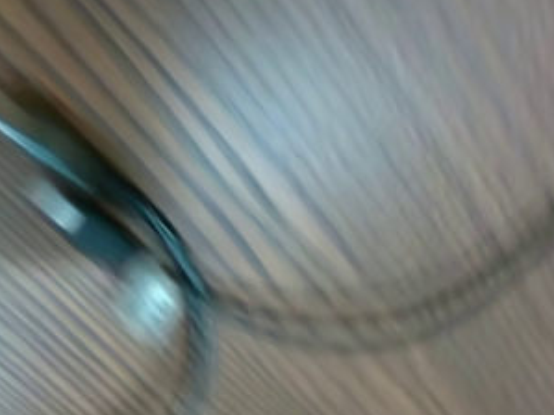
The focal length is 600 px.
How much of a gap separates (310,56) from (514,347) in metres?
0.130

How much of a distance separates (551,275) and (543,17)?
84 mm

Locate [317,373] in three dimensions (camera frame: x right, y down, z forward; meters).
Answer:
(0.013, 0.055, 0.202)

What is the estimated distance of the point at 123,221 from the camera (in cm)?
16.2

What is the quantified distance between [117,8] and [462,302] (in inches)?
5.60

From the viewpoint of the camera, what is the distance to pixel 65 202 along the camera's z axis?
155 mm

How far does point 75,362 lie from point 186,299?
0.128 feet

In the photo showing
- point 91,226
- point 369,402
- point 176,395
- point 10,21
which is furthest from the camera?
point 369,402

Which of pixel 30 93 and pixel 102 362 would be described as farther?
pixel 102 362

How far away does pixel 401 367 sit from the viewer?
0.695ft

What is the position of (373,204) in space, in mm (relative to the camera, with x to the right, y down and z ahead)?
(27, 0, 185)

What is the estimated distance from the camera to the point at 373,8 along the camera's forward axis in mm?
165

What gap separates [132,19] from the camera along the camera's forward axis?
0.145 m

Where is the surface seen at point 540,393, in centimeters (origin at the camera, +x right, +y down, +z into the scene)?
(9.5, 6.9, 23.7)

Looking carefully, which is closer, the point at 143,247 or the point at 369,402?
the point at 143,247

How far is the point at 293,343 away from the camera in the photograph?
195mm

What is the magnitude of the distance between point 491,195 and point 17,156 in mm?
140

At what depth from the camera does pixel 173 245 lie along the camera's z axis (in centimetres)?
16.9

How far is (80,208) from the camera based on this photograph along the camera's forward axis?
157mm

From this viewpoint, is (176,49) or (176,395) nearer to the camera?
(176,49)

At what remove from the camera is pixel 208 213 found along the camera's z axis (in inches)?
6.66

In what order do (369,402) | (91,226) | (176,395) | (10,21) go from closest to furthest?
(10,21), (91,226), (176,395), (369,402)

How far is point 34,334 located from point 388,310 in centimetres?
11.1
